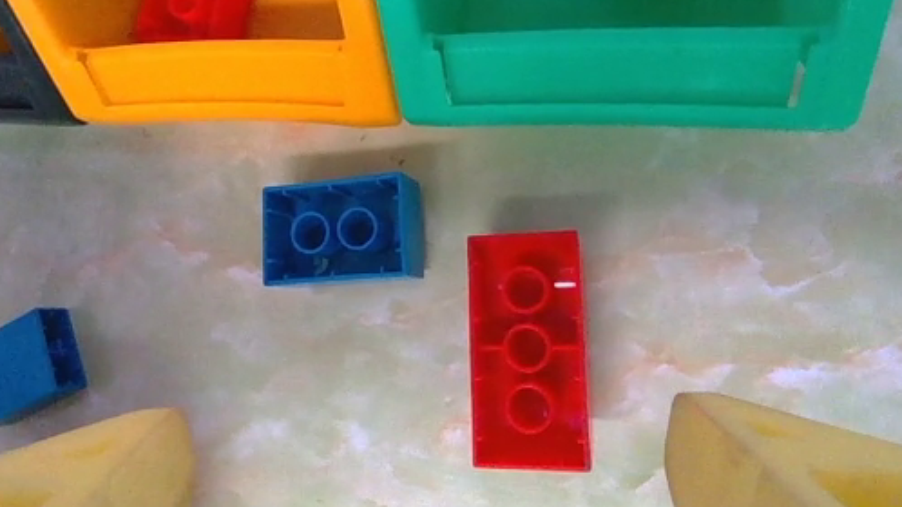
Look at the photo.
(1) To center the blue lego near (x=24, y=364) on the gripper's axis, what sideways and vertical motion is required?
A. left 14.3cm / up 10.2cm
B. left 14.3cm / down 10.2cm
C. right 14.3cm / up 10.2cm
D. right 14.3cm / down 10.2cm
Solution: B
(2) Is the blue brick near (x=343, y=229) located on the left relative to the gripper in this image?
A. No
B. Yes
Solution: B
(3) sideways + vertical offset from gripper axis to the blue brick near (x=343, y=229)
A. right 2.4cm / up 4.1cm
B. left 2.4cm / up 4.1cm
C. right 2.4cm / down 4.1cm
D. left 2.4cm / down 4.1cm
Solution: D
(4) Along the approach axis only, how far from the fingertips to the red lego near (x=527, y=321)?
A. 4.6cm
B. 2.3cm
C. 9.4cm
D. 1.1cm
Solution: C
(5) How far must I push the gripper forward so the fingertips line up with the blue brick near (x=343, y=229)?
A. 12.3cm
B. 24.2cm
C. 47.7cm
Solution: A
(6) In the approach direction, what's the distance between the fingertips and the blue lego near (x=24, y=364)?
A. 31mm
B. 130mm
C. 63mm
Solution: B
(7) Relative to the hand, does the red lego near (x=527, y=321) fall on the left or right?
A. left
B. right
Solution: B
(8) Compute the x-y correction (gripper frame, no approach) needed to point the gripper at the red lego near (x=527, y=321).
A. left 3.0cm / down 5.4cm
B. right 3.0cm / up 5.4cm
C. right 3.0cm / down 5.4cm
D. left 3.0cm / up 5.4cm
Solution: C
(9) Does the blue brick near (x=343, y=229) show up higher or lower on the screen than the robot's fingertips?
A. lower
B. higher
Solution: B
